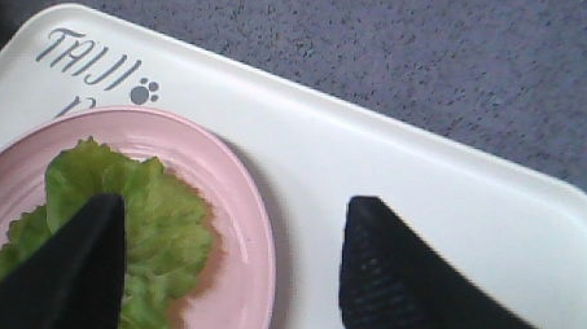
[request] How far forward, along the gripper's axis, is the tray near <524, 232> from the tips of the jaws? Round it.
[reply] 6 in.
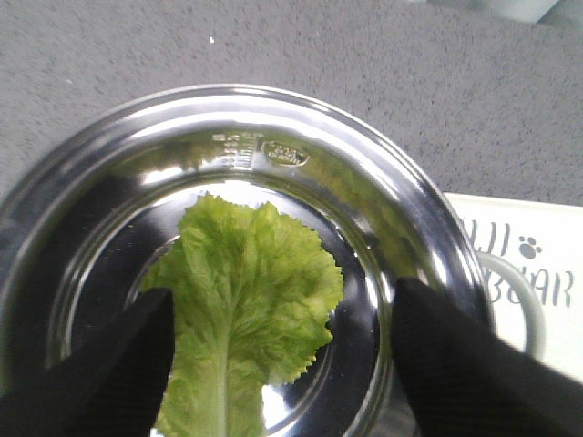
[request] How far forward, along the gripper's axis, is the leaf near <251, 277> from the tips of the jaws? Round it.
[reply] 5 in.
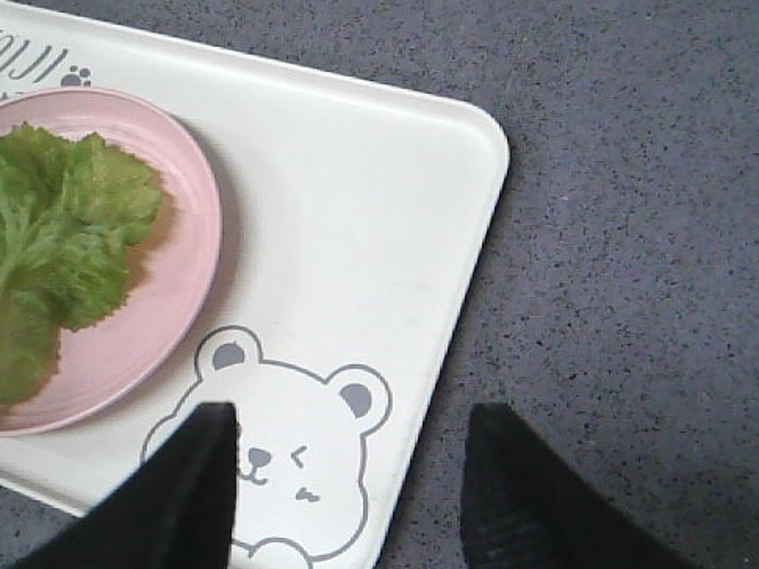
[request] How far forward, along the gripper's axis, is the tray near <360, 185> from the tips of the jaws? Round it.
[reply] 12 in.
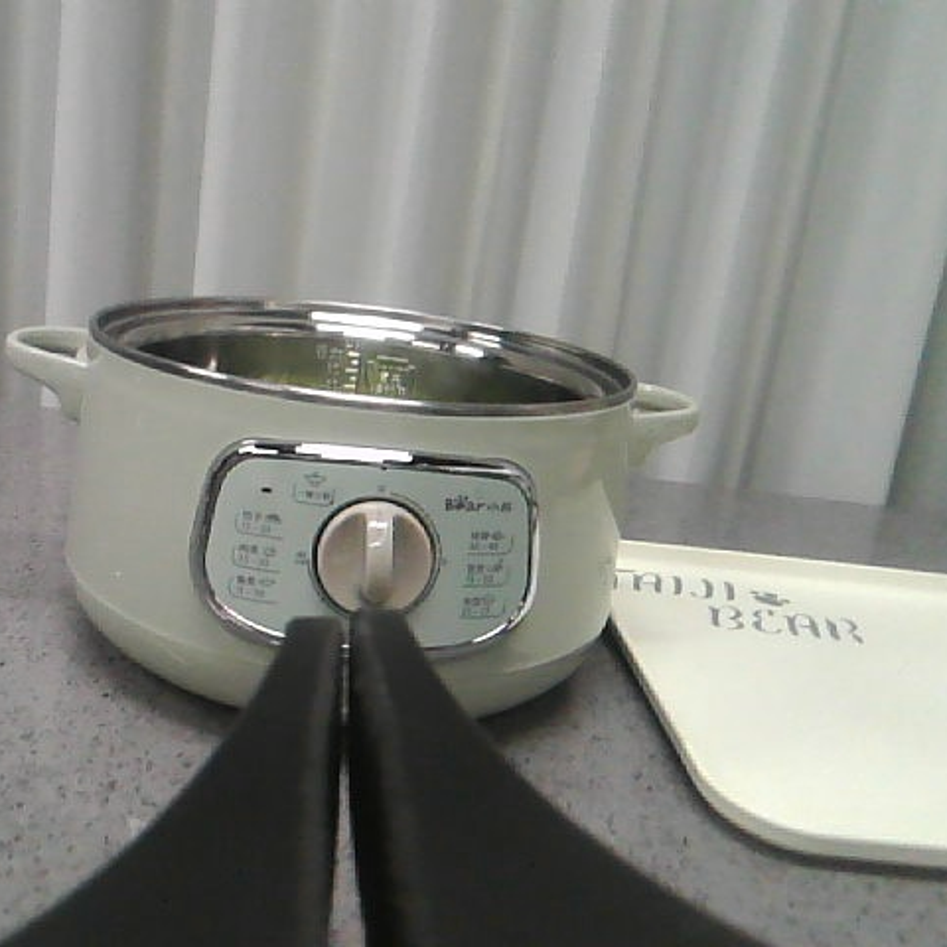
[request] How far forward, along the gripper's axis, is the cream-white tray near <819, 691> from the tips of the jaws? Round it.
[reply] 10 in.
